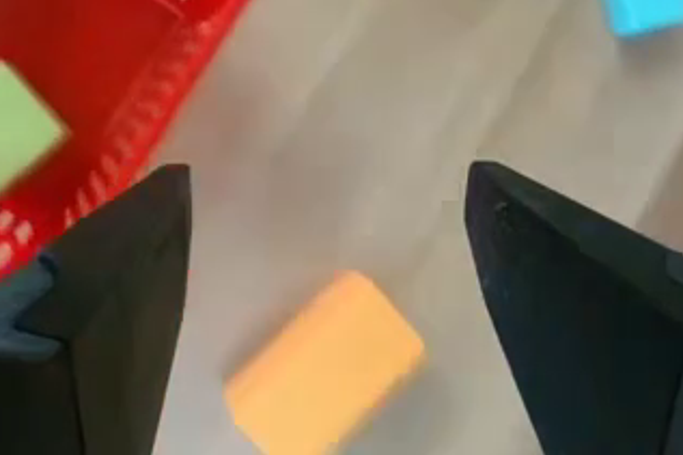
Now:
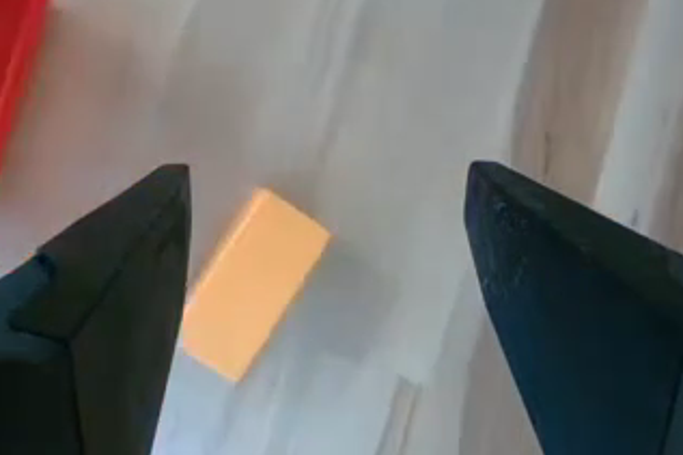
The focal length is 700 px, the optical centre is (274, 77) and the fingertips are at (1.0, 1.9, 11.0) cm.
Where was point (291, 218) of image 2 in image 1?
[385, 315]
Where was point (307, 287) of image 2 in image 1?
[388, 400]
